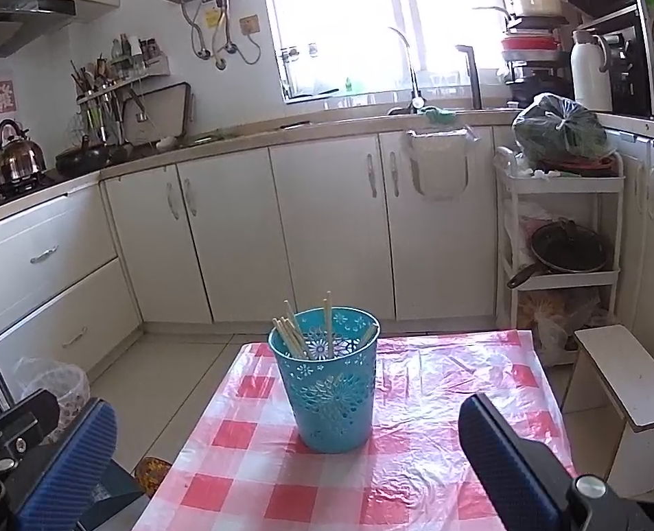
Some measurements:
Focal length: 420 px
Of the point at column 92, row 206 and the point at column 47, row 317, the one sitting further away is the point at column 92, row 206.
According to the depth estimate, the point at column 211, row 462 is 1.7 feet from the camera.
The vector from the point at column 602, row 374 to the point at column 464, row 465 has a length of 1.8 feet.
